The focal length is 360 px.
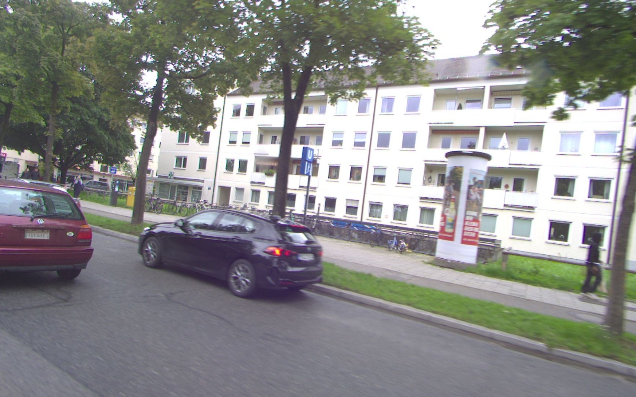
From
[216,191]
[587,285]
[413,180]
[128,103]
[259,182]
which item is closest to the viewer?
[587,285]

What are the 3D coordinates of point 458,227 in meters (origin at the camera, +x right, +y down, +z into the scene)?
(4.88, 0.97, 12.48)

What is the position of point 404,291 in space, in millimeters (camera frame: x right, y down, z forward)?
(1934, 2006, 7939)

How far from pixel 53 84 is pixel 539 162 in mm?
29102

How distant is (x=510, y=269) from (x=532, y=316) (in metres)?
5.54

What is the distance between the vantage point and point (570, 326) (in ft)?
20.4

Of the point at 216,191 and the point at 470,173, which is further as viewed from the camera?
the point at 216,191

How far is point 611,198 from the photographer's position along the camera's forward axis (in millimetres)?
23045

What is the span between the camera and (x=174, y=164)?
4407 centimetres

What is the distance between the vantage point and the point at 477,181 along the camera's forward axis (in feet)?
40.9

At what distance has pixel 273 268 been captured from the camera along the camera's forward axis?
233 inches

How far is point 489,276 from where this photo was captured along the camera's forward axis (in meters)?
11.7

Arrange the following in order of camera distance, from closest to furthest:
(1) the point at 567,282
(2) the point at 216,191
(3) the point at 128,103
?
(1) the point at 567,282 < (3) the point at 128,103 < (2) the point at 216,191

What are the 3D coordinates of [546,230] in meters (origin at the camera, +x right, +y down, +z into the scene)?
(15.61, 2.13, 24.55)

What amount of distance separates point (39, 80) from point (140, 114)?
24.9 ft

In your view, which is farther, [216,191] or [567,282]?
[216,191]

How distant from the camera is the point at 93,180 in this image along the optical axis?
61.4 m

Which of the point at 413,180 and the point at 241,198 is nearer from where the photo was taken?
the point at 413,180

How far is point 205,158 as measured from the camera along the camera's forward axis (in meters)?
41.6

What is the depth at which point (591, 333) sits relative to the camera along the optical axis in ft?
19.6

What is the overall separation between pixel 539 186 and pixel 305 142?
21906 mm

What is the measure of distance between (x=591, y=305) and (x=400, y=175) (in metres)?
21.9

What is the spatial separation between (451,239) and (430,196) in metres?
16.6
